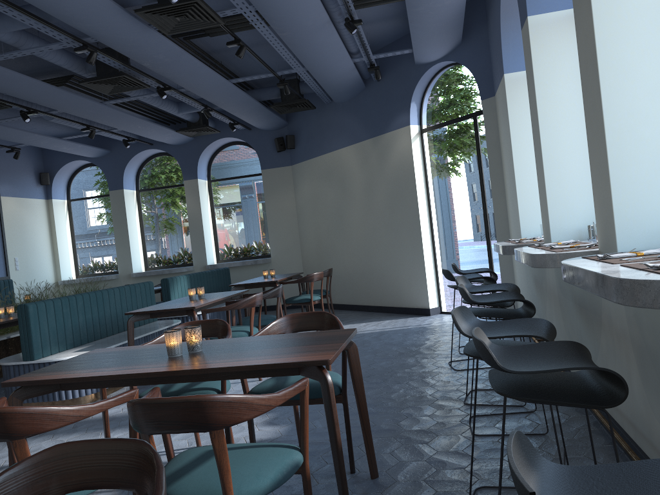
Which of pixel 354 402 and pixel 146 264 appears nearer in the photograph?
pixel 354 402

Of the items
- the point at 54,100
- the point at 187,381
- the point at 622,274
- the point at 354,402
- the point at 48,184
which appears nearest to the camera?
the point at 622,274

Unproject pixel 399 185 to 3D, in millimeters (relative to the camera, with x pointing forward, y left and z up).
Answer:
(8283, -1004, 892)

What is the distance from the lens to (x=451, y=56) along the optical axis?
722 cm

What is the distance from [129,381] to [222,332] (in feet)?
3.54

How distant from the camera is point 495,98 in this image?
22.1 feet

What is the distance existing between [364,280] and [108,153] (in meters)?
5.97

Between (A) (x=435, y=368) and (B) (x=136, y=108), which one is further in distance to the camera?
(B) (x=136, y=108)

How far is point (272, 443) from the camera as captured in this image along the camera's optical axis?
212 centimetres

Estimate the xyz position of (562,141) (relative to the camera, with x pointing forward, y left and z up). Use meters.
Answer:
(4.19, -1.71, 0.78)

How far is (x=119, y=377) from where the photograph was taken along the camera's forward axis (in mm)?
2325

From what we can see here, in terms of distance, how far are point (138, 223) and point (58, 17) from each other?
7127mm

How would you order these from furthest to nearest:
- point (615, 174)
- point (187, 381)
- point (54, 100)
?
point (54, 100) → point (615, 174) → point (187, 381)

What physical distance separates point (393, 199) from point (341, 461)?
21.3 ft

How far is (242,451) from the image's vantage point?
2044 mm

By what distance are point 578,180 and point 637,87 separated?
5.40 ft

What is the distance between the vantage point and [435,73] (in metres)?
7.72

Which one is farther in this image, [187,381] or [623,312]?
[623,312]

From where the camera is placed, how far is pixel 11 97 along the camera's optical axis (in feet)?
26.1

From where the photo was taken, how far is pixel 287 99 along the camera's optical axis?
9015 millimetres

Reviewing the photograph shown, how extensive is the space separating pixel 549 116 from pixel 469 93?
10.7 feet

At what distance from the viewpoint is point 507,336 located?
219cm

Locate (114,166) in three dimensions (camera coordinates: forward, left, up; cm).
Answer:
(1142, 431, 162)
